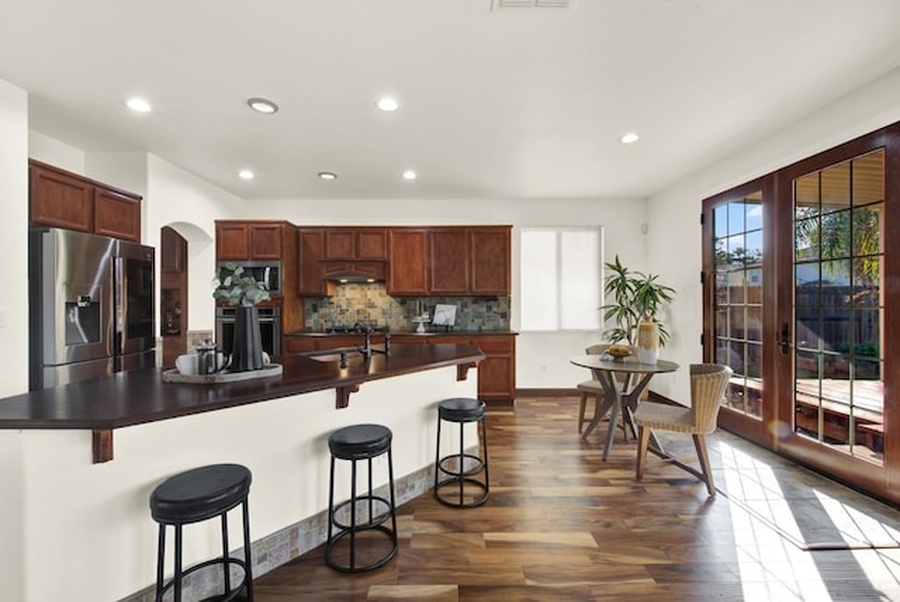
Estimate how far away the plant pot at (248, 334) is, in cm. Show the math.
Endpoints: (247, 304), (247, 371)
True span ≈ 36.3 cm
Span in the image = 371 − 304 = 67 px
Focal length ≈ 370 px
Depth = focal length × true span ÷ span in the image = 370 × 36.3 ÷ 67 = 200.5 cm
